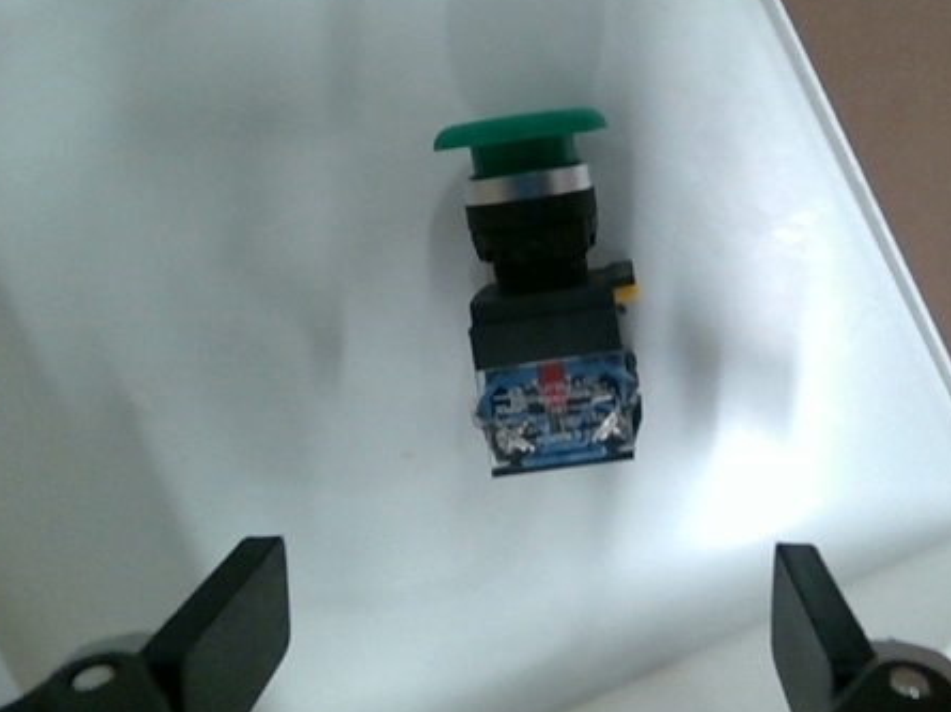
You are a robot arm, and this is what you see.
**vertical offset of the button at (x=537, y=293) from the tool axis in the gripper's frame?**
up by 2.0 inches

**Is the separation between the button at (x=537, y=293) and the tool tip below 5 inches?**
yes

